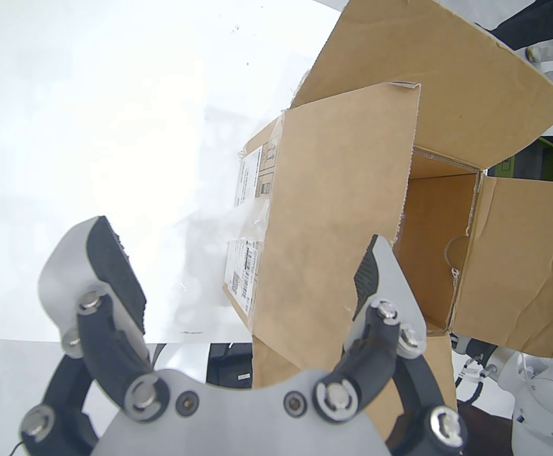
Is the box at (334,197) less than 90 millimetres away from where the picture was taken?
no
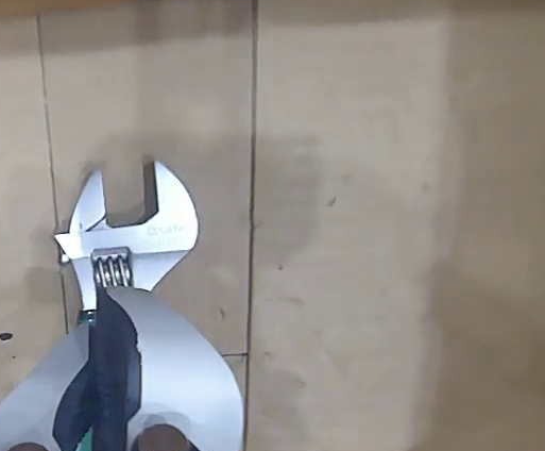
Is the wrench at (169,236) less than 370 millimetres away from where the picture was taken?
yes
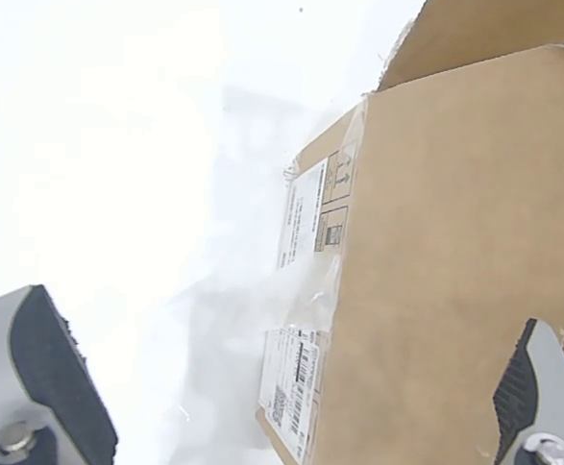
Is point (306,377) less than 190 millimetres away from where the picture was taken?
no
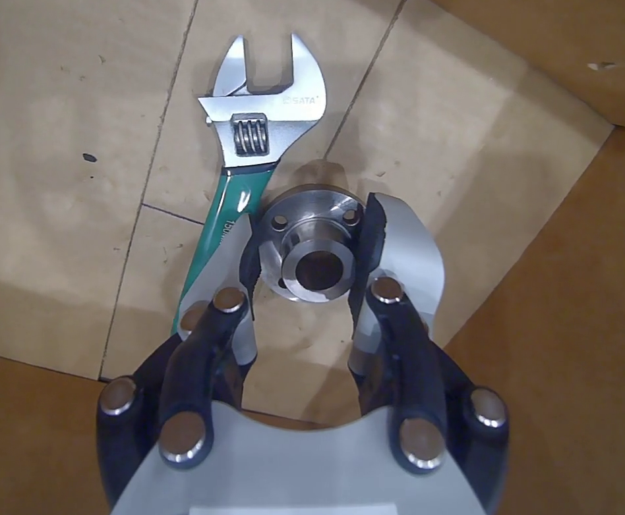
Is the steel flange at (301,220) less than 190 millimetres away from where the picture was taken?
yes
